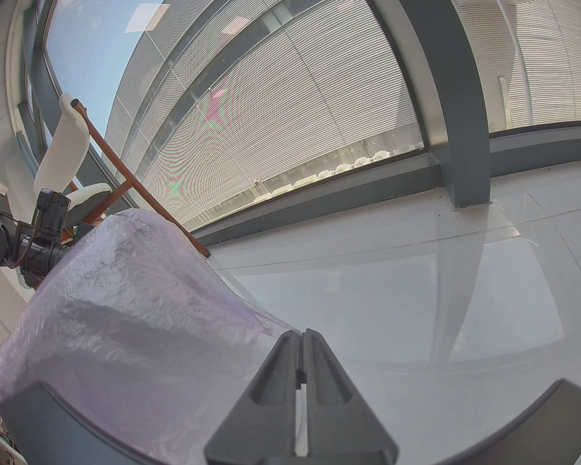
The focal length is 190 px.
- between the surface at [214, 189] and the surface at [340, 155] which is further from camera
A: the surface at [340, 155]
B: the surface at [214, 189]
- B
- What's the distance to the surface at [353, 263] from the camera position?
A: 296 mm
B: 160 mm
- A
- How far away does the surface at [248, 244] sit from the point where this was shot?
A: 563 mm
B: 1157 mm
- A
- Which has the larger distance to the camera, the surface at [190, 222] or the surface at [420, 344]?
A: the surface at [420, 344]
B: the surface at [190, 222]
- B
